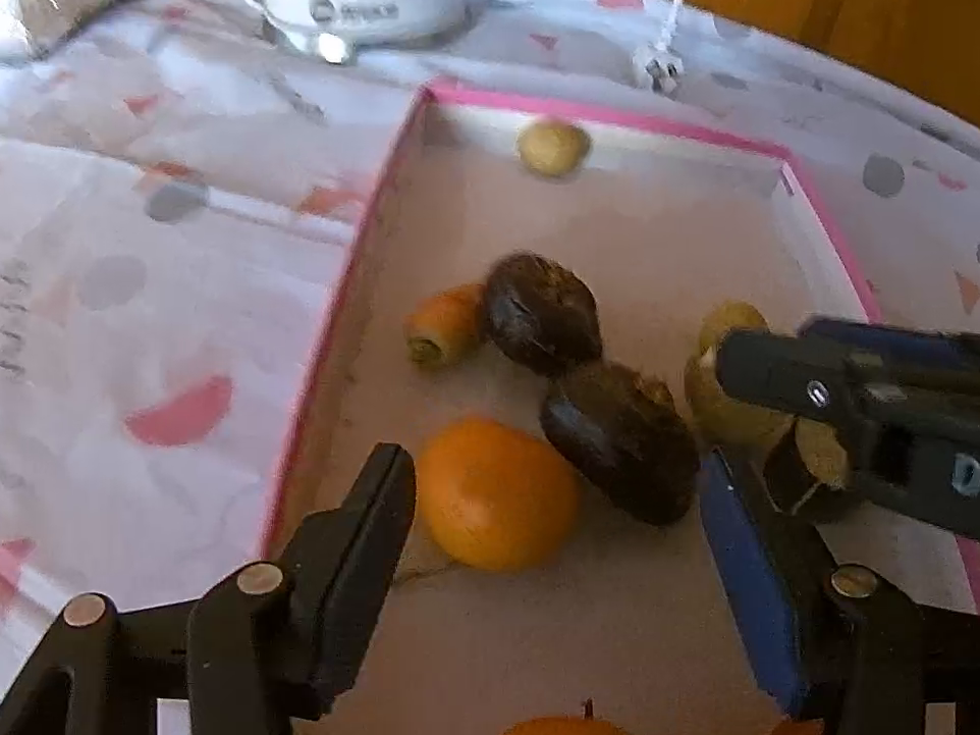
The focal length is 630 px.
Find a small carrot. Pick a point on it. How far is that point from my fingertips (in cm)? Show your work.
Where the fingertips would meet: at (555, 452), depth ≈ 13.1 cm
Small carrot: at (446, 327), depth ≈ 18.5 cm
Ahead = object depth - fingertip depth = 18.5 - 13.1 = 5.4 cm
Right of the fingertips ≈ -3.3 cm
Down from the fingertips ≈ -2.3 cm
Total distance = √(ahead² + right² + down²) = √(5.4² + (-3.3)² + (-2.3)²) = 6.7 cm
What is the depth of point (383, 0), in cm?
34.6
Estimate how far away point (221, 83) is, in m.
0.306
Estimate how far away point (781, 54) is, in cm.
45.4
